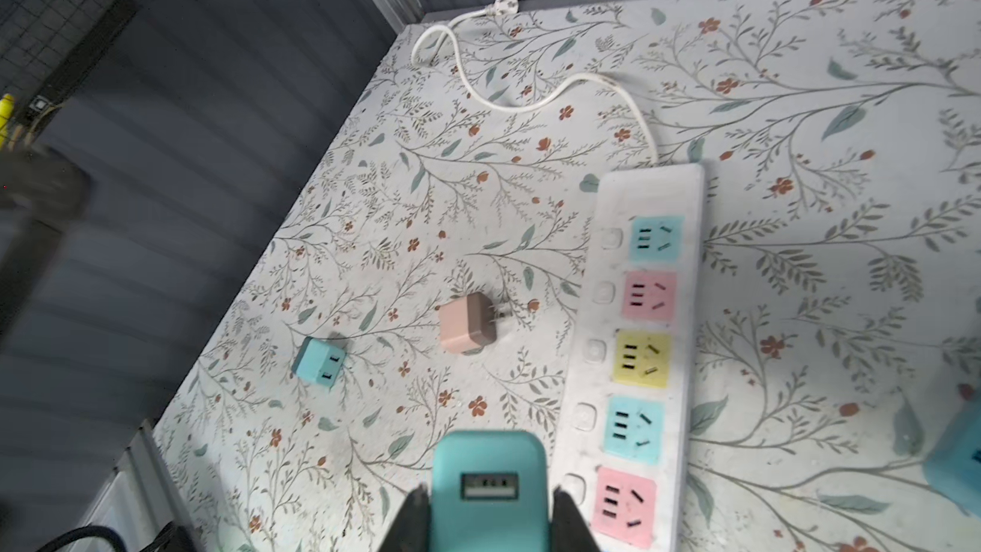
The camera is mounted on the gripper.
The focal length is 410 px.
Let me know whether the small teal cube @ (319, 361) exceeds 6.5 centimeters in width.

no

I'm about to grab the beige plug @ (466, 325). How wide is it?

~5.0 centimeters

Who's farther from the camera here, the teal plug @ (489, 543) or the beige plug @ (466, 325)?

the beige plug

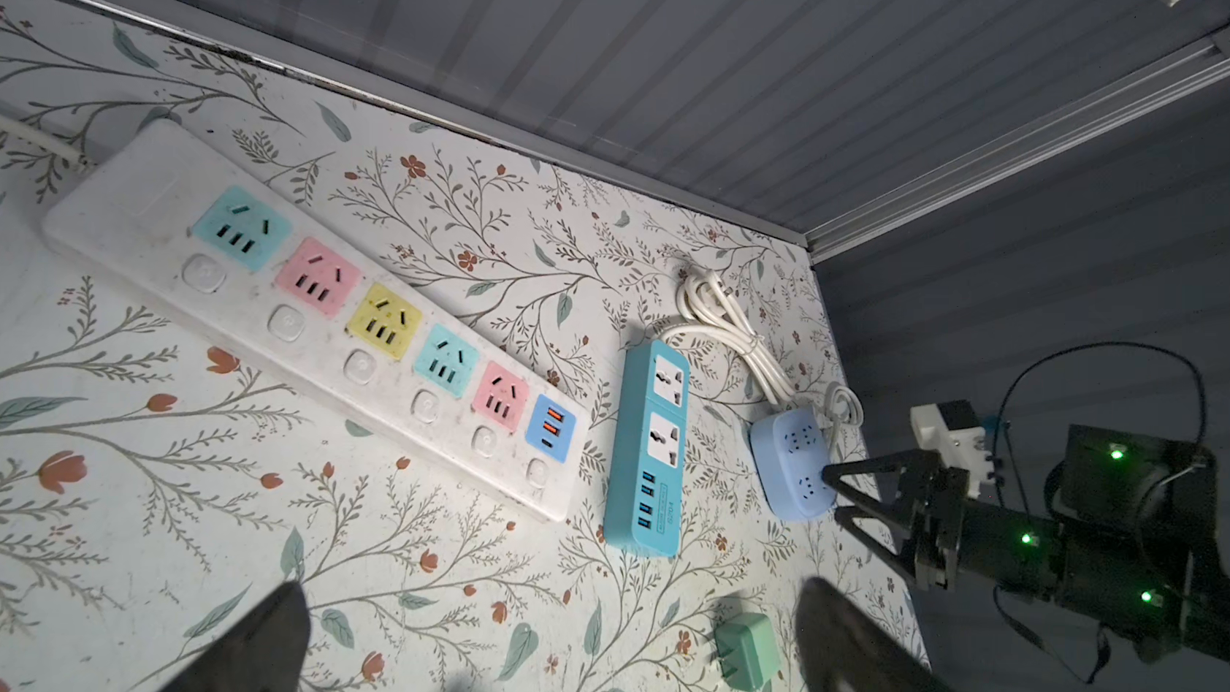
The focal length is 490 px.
Let me know whether the green plug @ (749, 650) exceeds 10 centimeters in width.

no

Who's farther from the camera here, the white power strip @ (304, 313) or the green plug @ (749, 650)?

the green plug

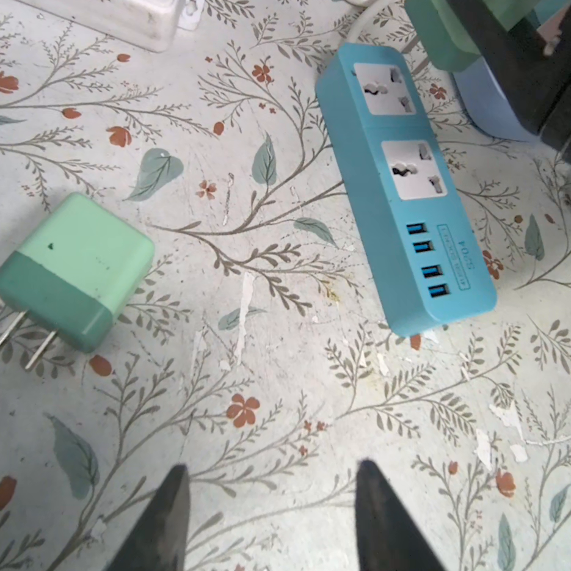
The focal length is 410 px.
Let me know whether the teal power strip @ (401, 188) exceeds 2.3 centimeters in width.

yes

Who's farther from the camera here, the counter @ (258, 392) or the teal power strip @ (401, 188)?

the teal power strip

